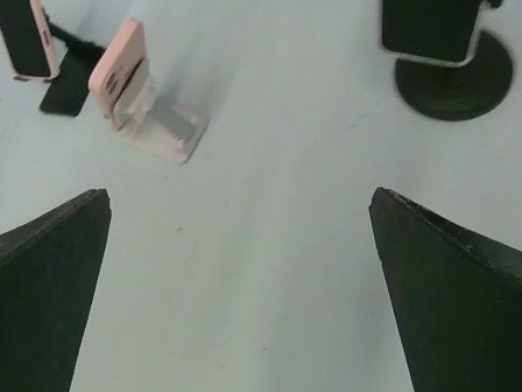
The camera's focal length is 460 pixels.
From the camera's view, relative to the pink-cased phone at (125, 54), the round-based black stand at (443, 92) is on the right.
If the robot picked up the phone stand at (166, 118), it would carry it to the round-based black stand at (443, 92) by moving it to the right in the frame.
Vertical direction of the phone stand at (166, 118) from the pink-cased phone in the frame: down
